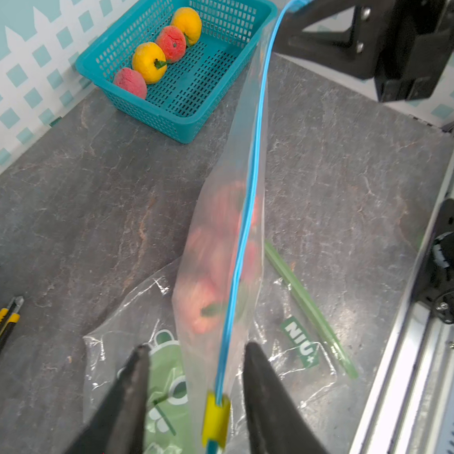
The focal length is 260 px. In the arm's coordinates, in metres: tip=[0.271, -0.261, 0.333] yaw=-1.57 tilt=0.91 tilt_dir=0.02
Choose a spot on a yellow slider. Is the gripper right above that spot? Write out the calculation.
Yellow slider: at (216, 418)
Where the gripper would land: (203, 349)
Gap right in the image ≈ 0.007 m
Gap up in the image ≈ -0.016 m
Image right, in the arm's axes = (cos(yaw), sin(yaw)) = (cos(-1.57), sin(-1.57)) = (0.001, -1.000)
Image up, in the arm's axes = (-sin(yaw), cos(yaw)) = (1.000, 0.001)
Move = gap right · image right + gap up · image up = 0.007 · (0.001, -1.000) + (-0.016) · (1.000, 0.001) = (-0.016, -0.007) m
Target = tip + move = (0.271, -0.261) + (-0.016, -0.007) = (0.255, -0.268) m
Length of the move = √((-0.016)² + (-0.007)²) = 0.017 m
Lined up (within 0.02 m)? 0.017 < 0.02, so yes
